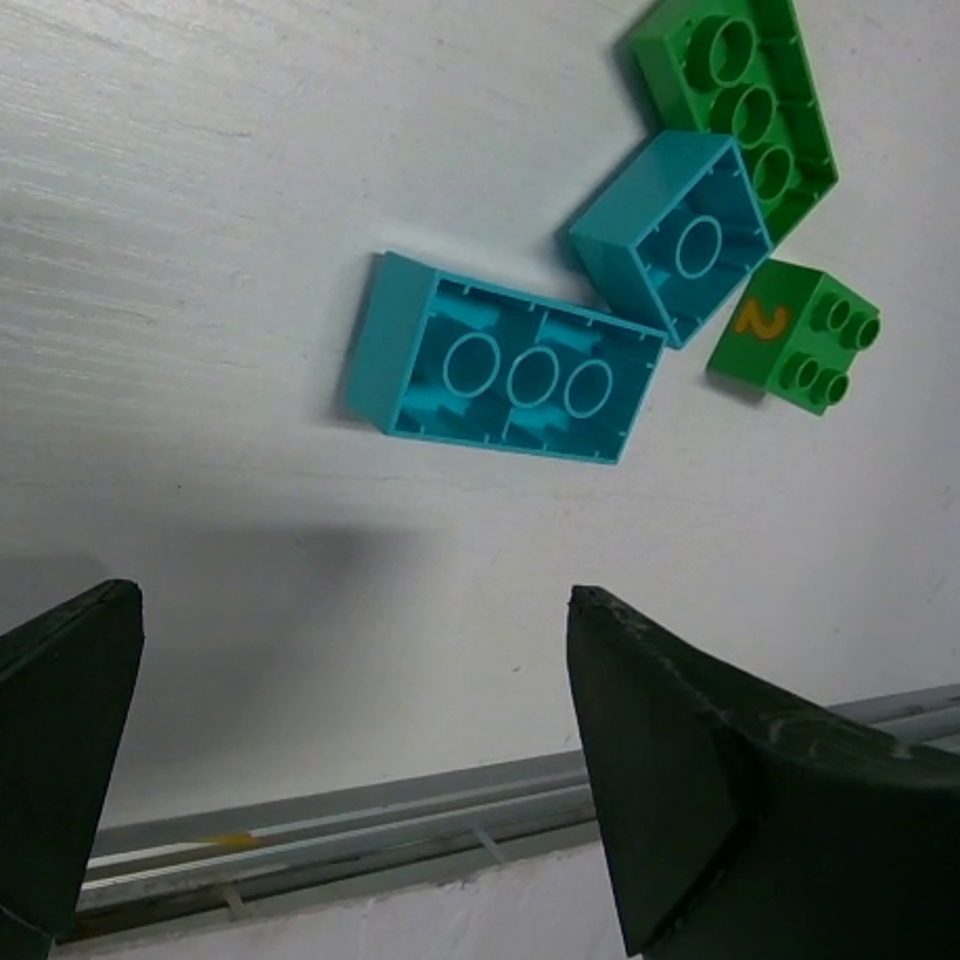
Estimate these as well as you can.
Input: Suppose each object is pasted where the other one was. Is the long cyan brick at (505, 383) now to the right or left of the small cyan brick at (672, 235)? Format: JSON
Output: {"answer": "right"}
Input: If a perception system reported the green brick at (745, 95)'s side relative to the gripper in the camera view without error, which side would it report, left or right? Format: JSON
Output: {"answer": "right"}
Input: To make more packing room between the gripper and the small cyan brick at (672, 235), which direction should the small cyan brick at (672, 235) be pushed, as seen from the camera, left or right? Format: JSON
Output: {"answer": "right"}
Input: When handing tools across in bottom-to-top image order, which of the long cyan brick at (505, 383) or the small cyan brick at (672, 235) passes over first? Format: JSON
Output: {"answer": "the long cyan brick"}
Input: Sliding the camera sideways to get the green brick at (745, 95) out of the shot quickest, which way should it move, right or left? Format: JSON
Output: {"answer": "left"}
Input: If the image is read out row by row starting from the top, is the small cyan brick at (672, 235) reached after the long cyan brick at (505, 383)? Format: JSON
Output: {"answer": "no"}
